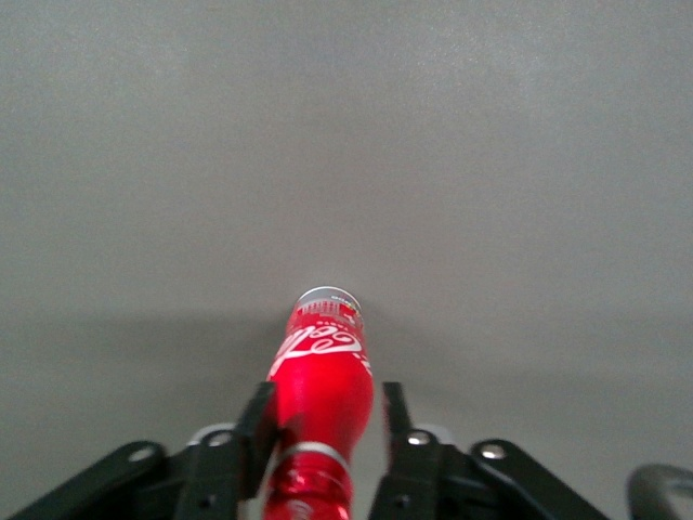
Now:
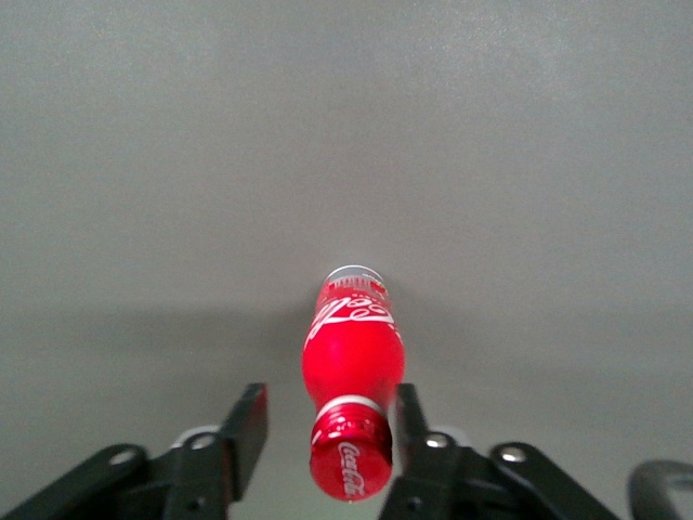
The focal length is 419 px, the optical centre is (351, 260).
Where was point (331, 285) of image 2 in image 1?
[300, 310]
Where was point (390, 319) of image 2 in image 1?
[357, 346]
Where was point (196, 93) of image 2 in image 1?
[165, 108]
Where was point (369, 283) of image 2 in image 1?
[338, 306]
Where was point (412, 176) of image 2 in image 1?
[387, 193]
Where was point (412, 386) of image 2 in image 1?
on the gripper
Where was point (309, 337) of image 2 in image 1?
[274, 367]
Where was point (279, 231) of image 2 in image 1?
[251, 249]
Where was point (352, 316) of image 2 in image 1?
[314, 349]
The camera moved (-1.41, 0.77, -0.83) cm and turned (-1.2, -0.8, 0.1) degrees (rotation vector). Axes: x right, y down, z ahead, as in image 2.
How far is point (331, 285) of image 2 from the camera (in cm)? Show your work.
Match in image 1: (300, 310)
Lens distortion: small
With the camera's turn undone = (300, 310) rotated by (1.2, 0.8, -0.1) degrees = (306, 301)
Parallax in x = 306 - 331 = -25 px
Pixels from centre = 306 - 351 = -45 px
Depth = (focal length * move right - pixels from centre * move ahead) / parallax = (419 * (-1.41) - (-45) * (-0.83)) / (-25) = (-590.79 - 37.35) / (-25) = -628.14 / (-25) = 25.1 cm
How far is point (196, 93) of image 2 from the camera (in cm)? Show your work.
Match in image 1: (165, 108)
Lens distortion: small
With the camera's turn undone = (165, 108) rotated by (1.2, 0.8, -0.1) degrees = (170, 99)
Parallax in x = 170 - 196 = -26 px
Pixels from centre = 170 - 351 = -181 px
Depth = (focal length * move right - pixels from centre * move ahead) / parallax = (419 * (-1.41) - (-181) * (-0.83)) / (-26) = (-590.79 - 150.23) / (-26) = -741.02 / (-26) = 28.5 cm
